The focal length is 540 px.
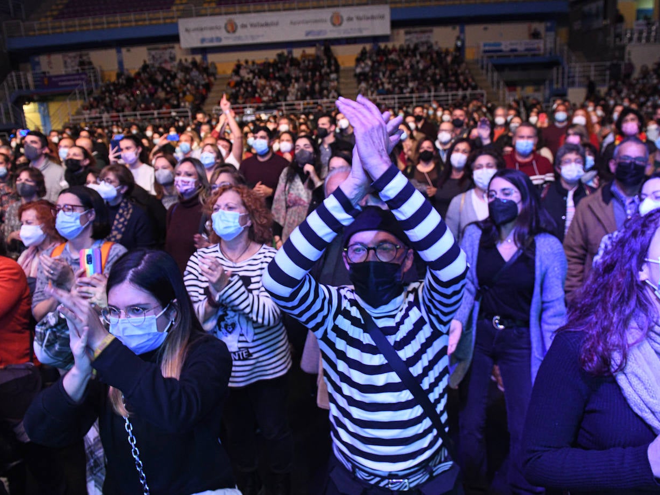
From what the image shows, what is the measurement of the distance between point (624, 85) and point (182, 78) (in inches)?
779

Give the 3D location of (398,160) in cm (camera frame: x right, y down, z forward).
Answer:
(68, -87, 539)

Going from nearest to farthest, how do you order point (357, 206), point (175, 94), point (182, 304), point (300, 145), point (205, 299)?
point (357, 206) < point (182, 304) < point (205, 299) < point (300, 145) < point (175, 94)

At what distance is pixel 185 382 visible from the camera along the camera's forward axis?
1.69 metres

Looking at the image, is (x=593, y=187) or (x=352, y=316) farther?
(x=593, y=187)

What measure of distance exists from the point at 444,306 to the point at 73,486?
274 cm

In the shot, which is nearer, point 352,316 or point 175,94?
point 352,316

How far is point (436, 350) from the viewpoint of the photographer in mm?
1908

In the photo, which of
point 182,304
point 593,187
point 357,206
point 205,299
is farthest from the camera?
point 593,187

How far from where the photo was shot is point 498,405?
4.10m

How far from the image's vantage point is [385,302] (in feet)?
5.87

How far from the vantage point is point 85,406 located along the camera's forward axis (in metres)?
1.70

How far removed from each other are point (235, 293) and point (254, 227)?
77cm

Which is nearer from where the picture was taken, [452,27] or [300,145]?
[300,145]

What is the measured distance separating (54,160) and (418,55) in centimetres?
2300

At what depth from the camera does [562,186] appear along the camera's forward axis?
4433mm

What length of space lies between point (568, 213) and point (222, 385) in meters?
3.45

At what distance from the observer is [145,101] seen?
974 inches

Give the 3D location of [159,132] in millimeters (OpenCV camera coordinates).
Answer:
(-4511, -3045, 14369)

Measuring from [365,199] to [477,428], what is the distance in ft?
5.55

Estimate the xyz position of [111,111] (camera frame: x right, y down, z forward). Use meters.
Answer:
(-9.99, -6.25, 24.84)

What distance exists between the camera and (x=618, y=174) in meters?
3.72

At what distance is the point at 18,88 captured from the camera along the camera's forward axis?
27.5 meters
